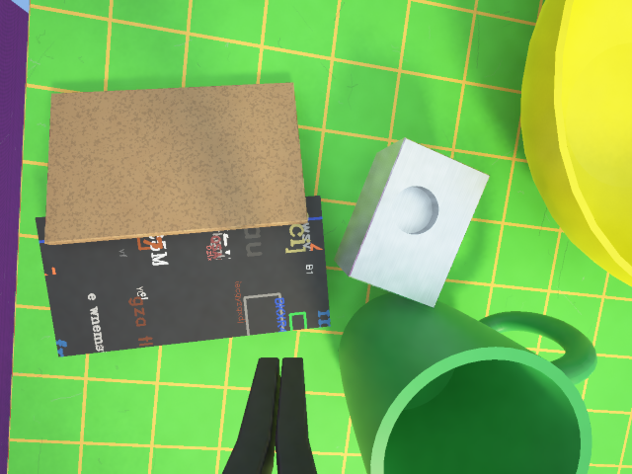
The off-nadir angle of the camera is 8°.
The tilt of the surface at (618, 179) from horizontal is 0°.
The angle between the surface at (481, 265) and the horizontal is 0°.
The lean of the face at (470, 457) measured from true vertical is 1°.
